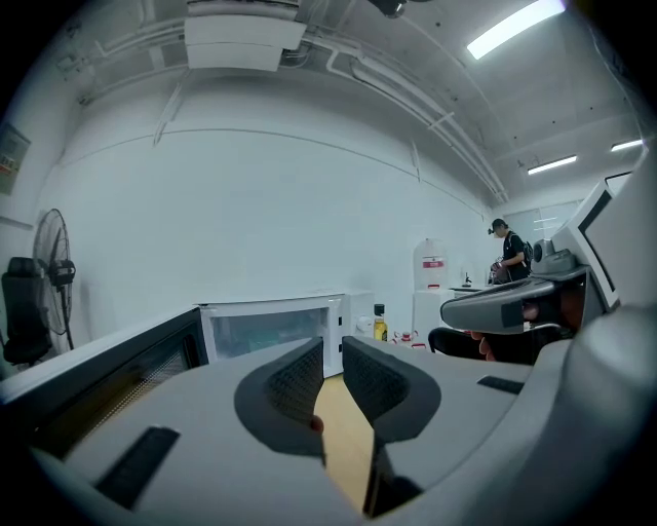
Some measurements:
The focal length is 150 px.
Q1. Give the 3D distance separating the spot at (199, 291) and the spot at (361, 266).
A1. about 1102 mm

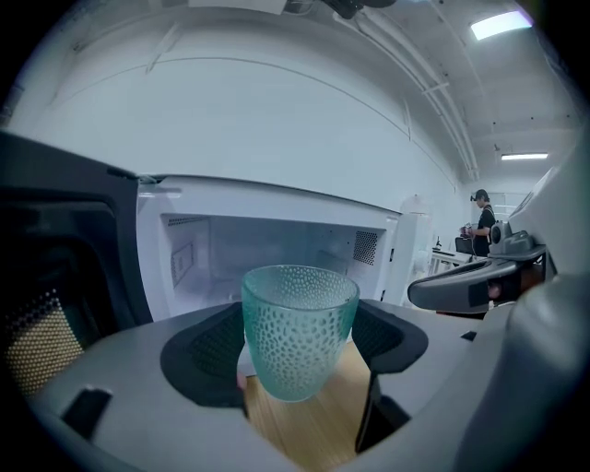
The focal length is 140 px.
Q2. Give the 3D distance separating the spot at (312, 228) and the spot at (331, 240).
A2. about 92 mm

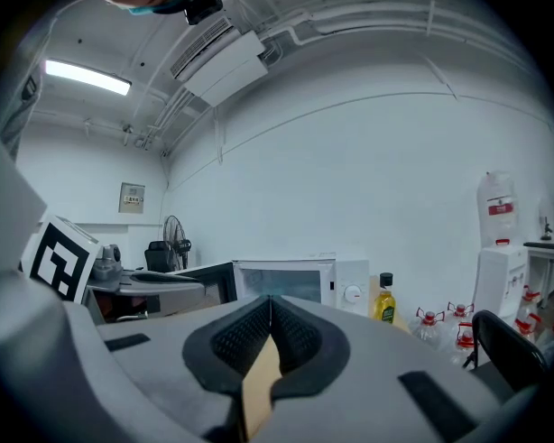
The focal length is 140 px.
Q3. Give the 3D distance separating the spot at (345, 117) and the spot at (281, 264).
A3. about 1221 mm

